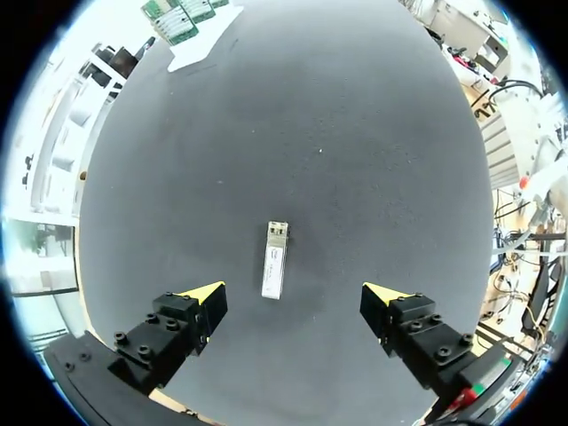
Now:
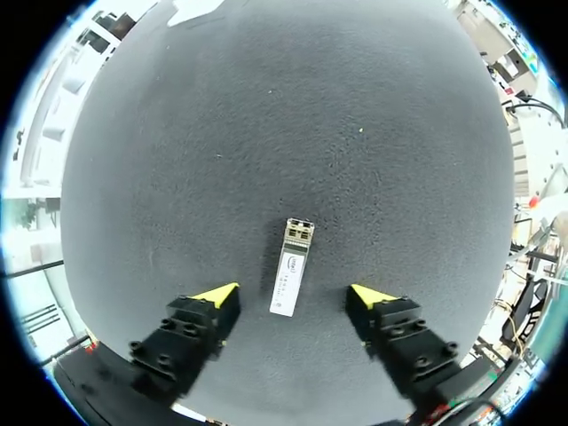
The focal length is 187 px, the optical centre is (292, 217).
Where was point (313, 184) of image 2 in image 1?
[287, 194]
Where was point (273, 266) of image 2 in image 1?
[262, 261]
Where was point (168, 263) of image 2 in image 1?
[178, 267]
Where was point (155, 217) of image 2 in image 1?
[168, 231]
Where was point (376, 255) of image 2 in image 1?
[344, 245]
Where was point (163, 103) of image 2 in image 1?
[169, 139]
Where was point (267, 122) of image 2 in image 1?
[250, 151]
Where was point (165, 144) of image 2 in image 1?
[174, 172]
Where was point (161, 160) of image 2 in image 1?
[172, 185]
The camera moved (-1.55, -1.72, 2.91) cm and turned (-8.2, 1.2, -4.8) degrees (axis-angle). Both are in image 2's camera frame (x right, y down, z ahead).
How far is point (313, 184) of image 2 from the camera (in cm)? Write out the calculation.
In image 1: (287, 194)
Lens distortion: small
With the camera's turn undone = (287, 194) rotated by (8.2, -1.2, 4.8) degrees = (286, 166)
Shift in x = 286 - 313 = -27 px
Pixels from centre = 286 - 292 = -6 px
Depth = (focal length * move right - pixels from centre * move ahead) / shift = (187 * (-1.55) - (-6) * 2.91) / (-27) = (-289.85 - (-17.46)) / (-27) = -272.39 / (-27) = 10.1 cm
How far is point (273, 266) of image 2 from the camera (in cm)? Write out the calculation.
In image 1: (262, 261)
Lens distortion: small
With the camera's turn undone = (262, 261) rotated by (8.2, -1.2, 4.8) degrees = (256, 231)
Shift in y = 231 - 266 = -35 px
Pixels from centre = 231 - 217 = 14 px
Depth = (focal length * move down - pixels from centre * move ahead) / shift = (187 * (-1.72) - 14 * 2.91) / (-35) = (-321.64 - 40.74) / (-35) = -362.38 / (-35) = 10.4 cm
